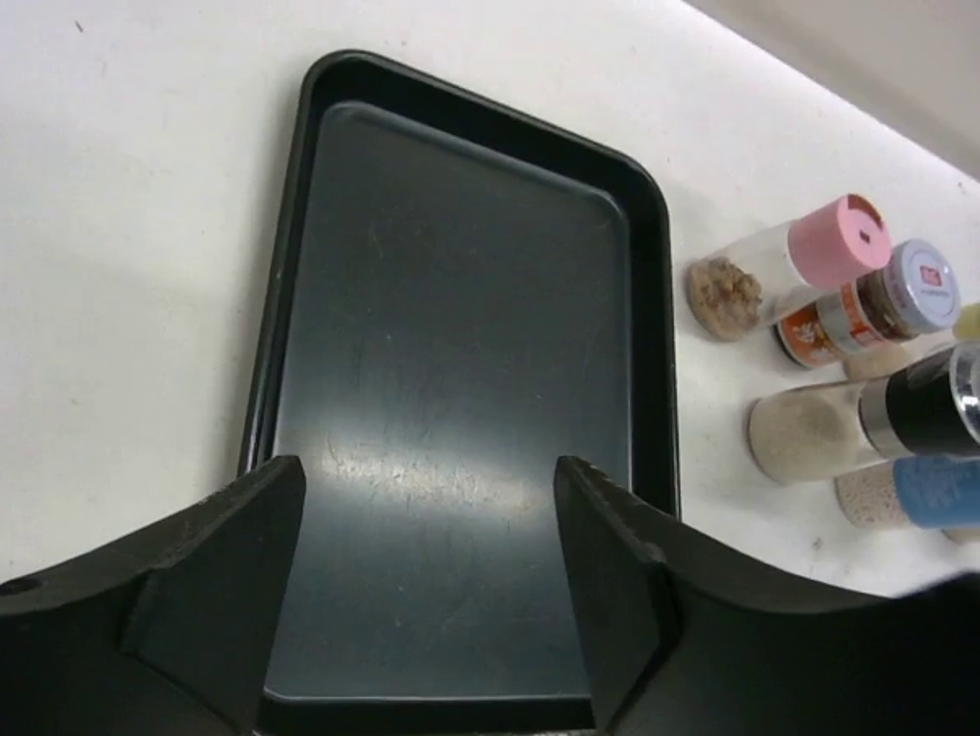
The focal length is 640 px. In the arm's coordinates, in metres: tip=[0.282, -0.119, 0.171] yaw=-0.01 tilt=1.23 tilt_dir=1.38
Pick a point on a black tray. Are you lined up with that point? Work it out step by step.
Black tray: at (468, 329)
Where the gripper would land if lowered vertically: (279, 532)
Offset right in the picture ≈ 0.094 m
Offset up in the picture ≈ 0.115 m
Picture right, in the arm's axes = (cos(yaw), sin(yaw)) = (cos(-0.01), sin(-0.01)) = (1.000, -0.010)
Picture up, in the arm's axes = (-sin(yaw), cos(yaw)) = (0.010, 1.000)
Move = offset right * picture right + offset up * picture up = 0.094 * (1.000, -0.010) + 0.115 * (0.010, 1.000) = (0.095, 0.114) m
Goal = tip + move = (0.282, -0.119) + (0.095, 0.114) = (0.377, -0.005) m
Length of the move = sqrt(0.095^2 + 0.114^2) = 0.148 m
Lined up (within 0.02 m)? 0.148 >= 0.02, so no
